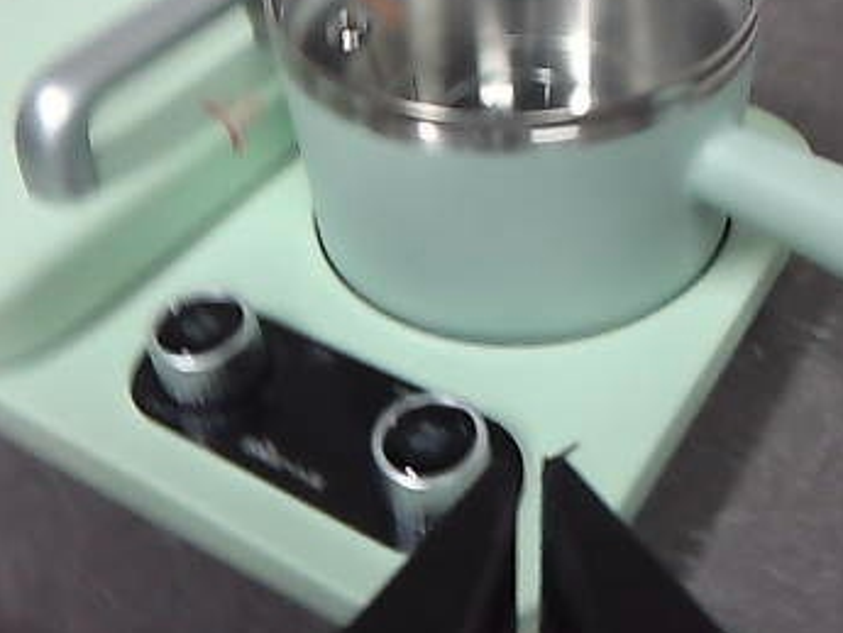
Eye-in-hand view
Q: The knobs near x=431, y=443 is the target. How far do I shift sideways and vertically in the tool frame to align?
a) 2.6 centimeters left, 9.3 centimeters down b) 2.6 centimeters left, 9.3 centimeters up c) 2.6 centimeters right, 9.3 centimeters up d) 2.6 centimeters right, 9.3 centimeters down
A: a)
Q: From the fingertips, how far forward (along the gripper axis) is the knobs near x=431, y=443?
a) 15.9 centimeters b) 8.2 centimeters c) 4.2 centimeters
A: a)
